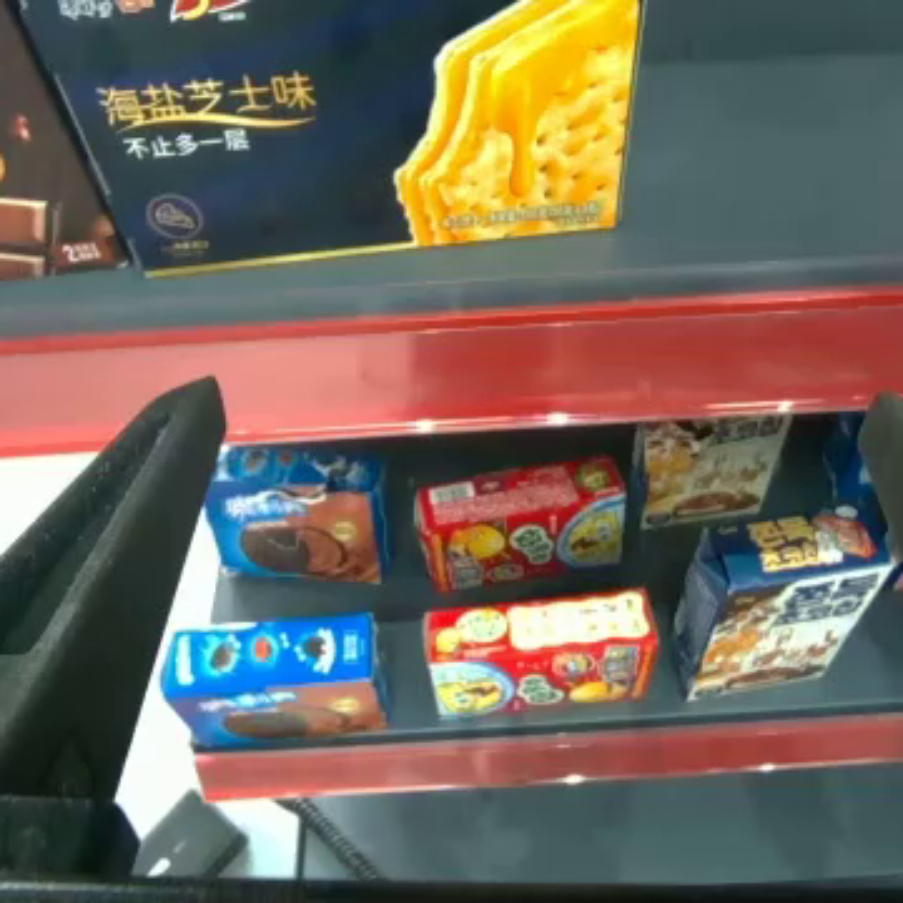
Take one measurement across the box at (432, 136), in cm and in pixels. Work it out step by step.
Actual span: about 15.8 cm
Edge pixels: (84, 136), (625, 136)
Apparent span = 625 - 84 = 541 px
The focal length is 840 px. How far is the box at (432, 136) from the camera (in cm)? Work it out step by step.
Depth = focal length * actual span / apparent span = 840 * 15.8 / 541 = 24.5 cm
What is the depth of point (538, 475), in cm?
59.5
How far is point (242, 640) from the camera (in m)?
0.531
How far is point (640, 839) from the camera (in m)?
0.903
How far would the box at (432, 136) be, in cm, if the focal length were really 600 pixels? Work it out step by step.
Depth = focal length * actual span / apparent span = 600 * 15.8 / 541 = 17.5 cm
